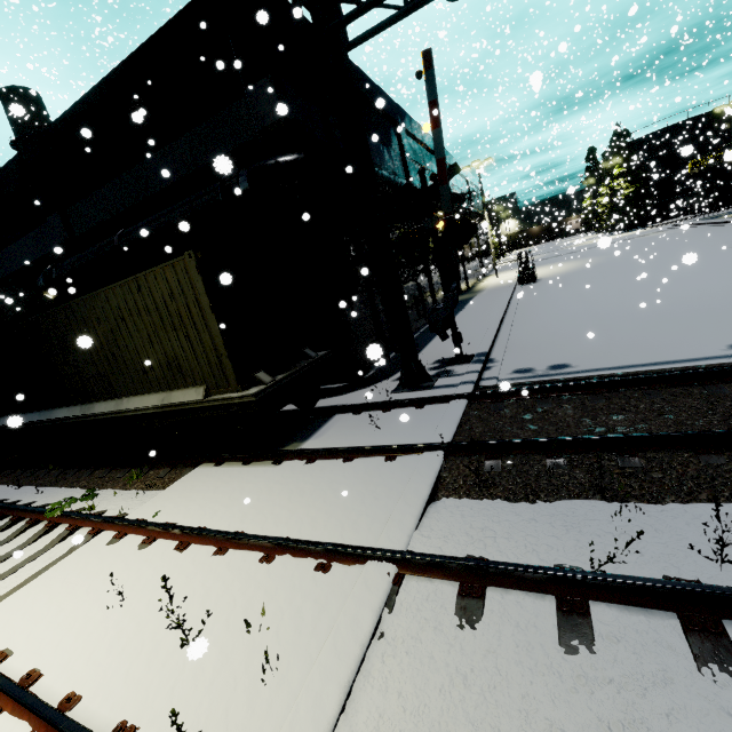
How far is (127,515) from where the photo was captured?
258 inches

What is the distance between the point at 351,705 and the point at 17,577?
6.01 meters

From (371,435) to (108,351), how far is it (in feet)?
20.7

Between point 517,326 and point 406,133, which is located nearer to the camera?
point 517,326

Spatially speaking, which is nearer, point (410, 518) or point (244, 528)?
point (410, 518)

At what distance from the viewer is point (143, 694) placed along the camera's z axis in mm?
3121

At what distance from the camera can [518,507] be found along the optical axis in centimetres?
437

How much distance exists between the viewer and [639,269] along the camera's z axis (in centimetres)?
1944

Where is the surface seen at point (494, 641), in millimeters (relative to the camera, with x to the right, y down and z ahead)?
(1013, 2167, 2883)

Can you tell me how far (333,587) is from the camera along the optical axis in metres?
3.71

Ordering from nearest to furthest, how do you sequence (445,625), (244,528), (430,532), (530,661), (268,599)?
(530,661), (445,625), (268,599), (430,532), (244,528)

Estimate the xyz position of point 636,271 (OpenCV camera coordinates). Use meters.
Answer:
(14.05, -4.90, 19.02)

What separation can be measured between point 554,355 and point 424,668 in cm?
864

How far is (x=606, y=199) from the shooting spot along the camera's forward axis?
28.1ft

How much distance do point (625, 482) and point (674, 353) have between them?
518 cm

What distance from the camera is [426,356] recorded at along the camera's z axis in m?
12.1

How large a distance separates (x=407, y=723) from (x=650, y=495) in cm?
342

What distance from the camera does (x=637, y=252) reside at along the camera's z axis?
88.8 feet

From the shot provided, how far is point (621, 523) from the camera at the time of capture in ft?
12.1

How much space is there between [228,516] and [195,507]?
3.14ft

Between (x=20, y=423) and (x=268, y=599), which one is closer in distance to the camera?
(x=268, y=599)

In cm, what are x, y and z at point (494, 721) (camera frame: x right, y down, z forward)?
(84, 232, 239)

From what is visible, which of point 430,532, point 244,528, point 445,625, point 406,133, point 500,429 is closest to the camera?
point 445,625
